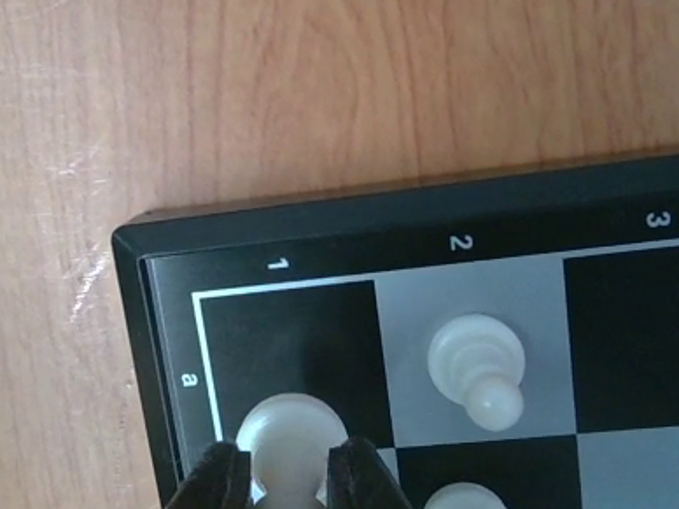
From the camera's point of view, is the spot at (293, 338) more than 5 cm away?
Yes.

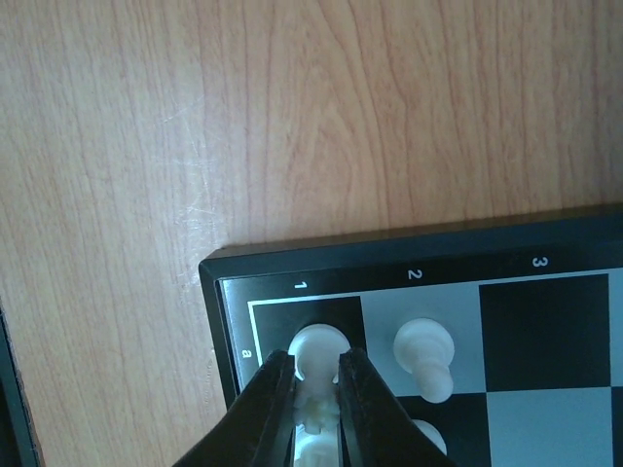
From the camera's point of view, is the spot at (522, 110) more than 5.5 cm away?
Yes.

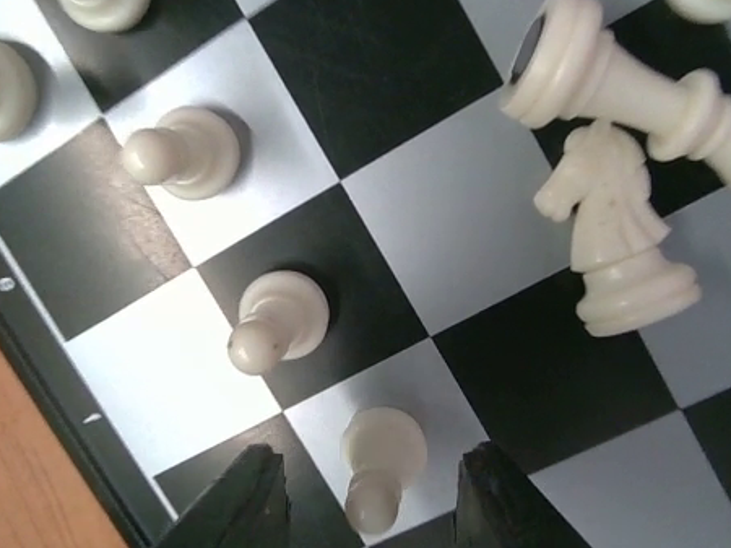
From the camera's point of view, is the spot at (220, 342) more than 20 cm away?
No.

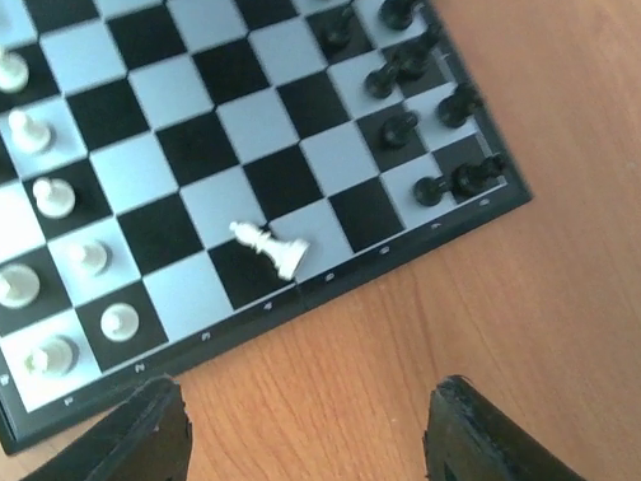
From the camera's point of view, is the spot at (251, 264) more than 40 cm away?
No.

